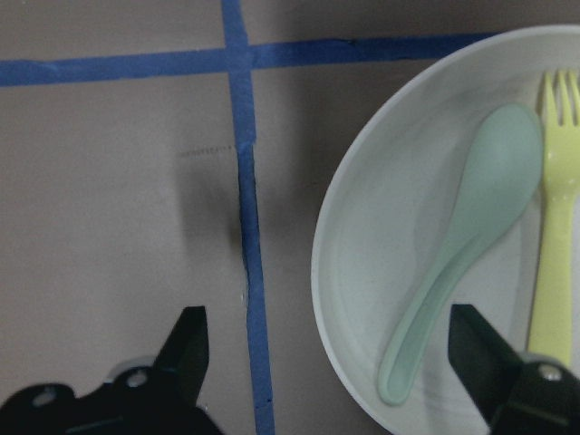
**Question:** Give me the depth of the spot at (528, 140). Use cm.
**Answer:** 19 cm

**Question:** Give me the depth of the spot at (383, 257). Use cm.
**Answer:** 21 cm

**Question:** Give me the depth of the spot at (213, 136). Use cm.
**Answer:** 19 cm

**Question:** Give me the depth of the spot at (499, 412). Use cm.
**Answer:** 8 cm

**Question:** Give me the depth of the spot at (4, 359). Use cm.
**Answer:** 21 cm

**Question:** Give me the depth of the spot at (51, 213). Use cm.
**Answer:** 19 cm

**Question:** So how far away from us is the spot at (242, 139) in this picture, in cm?
**Answer:** 19 cm

**Question:** What's the spatial distance between the spot at (51, 213) and the spot at (528, 140), in cm?
**Answer:** 22 cm

